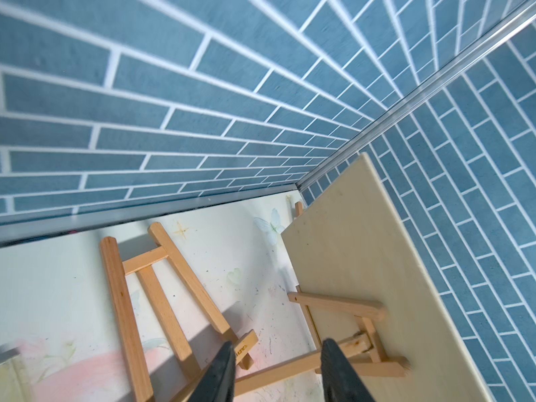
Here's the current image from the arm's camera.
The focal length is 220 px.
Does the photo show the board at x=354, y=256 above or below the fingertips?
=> above
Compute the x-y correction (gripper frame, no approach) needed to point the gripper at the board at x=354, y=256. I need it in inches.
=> right 4.4 in, then down 4.5 in
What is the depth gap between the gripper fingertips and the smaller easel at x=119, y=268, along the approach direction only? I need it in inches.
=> 7.2 in
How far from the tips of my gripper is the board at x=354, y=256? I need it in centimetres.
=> 26.6 cm
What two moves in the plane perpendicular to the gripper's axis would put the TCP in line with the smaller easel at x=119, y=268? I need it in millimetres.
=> left 217 mm, then down 112 mm
